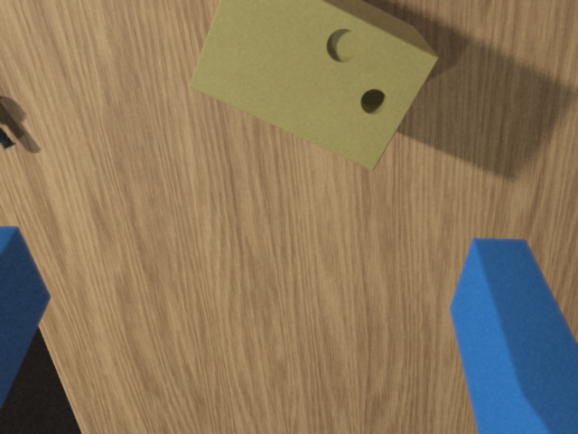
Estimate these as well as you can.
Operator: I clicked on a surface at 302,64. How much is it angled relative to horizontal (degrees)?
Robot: 0
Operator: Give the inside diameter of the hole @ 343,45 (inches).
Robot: 0.5
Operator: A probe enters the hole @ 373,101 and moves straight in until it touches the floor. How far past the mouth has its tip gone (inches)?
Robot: 0.5
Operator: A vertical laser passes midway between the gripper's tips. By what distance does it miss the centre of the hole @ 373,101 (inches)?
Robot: 1.3
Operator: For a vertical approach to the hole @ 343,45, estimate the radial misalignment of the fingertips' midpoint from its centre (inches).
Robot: 1.0
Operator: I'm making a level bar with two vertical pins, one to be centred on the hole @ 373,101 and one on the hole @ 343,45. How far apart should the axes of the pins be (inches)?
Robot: 1.0
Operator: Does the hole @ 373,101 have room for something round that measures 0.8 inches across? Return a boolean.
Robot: False
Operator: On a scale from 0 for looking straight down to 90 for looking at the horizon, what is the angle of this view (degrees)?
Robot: 29
